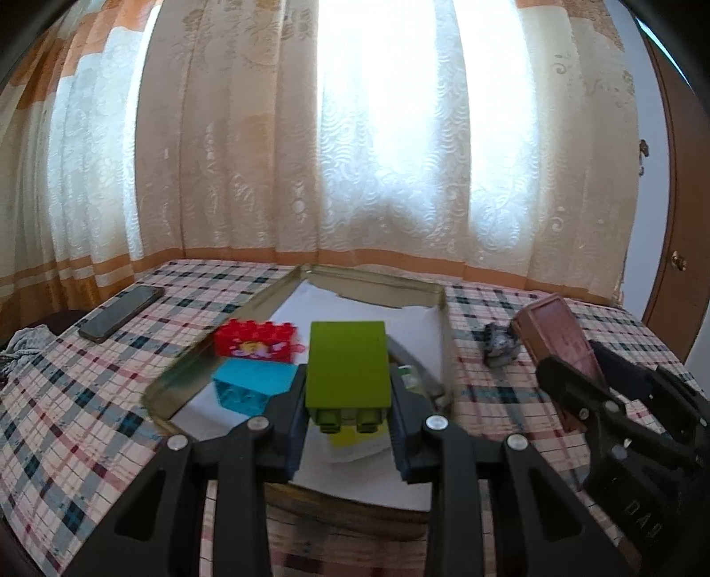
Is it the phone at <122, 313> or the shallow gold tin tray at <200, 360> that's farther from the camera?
phone
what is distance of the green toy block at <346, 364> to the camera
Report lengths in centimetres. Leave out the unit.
10.1
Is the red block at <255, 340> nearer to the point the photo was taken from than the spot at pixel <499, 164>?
Yes
